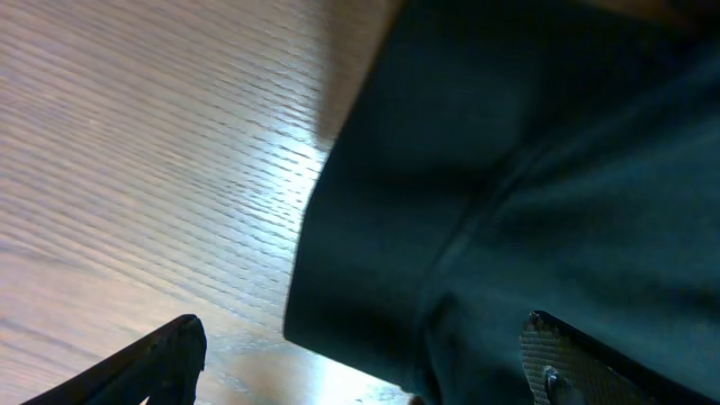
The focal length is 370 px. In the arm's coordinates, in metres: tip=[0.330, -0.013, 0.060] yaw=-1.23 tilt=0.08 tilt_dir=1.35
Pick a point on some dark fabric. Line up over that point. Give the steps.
Dark fabric: at (515, 196)
Spot straight below the gripper: (371, 215)
Gap right in the image ≈ 0.059 m
Gap up in the image ≈ 0.012 m
Image right, in the arm's axes = (cos(yaw), sin(yaw)) = (cos(-1.23), sin(-1.23)) = (0.334, -0.942)
Image up, in the arm's axes = (-sin(yaw), cos(yaw)) = (0.942, 0.334)
Move = gap right × image right + gap up × image up = 0.059 × (0.334, -0.942) + 0.012 × (0.942, 0.334) = (0.031, -0.052) m
Target = tip + move = (0.330, -0.013) + (0.031, -0.052) = (0.361, -0.065) m
Distance to move = √(0.031² + (-0.052)²) = 0.061 m
Lined up already (within 0.02 m)? 0.061 ≥ 0.02, so no
